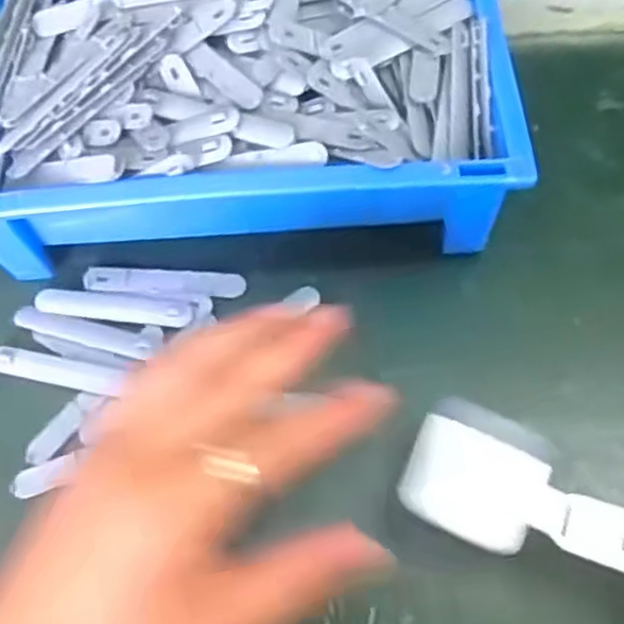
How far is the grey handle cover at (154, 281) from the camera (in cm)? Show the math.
Opposite edges: (82, 278), (246, 286)
Real size ≈ 9.8 cm
Apparent size = √((246 - 82)² + (286 - 278)²) = 164 px
Focal length ≈ 750 px
Distance = focal length · real size / apparent size = 750 · 9.8 / 164 = 44.8 cm
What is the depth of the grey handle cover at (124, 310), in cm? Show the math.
Opposite edges: (34, 298), (194, 316)
Real size ≈ 9.4 cm
Apparent size = √((194 - 34)² + (316 - 298)²) = 161 px
Distance = focal length · real size / apparent size = 750 · 9.4 / 161 = 43.8 cm
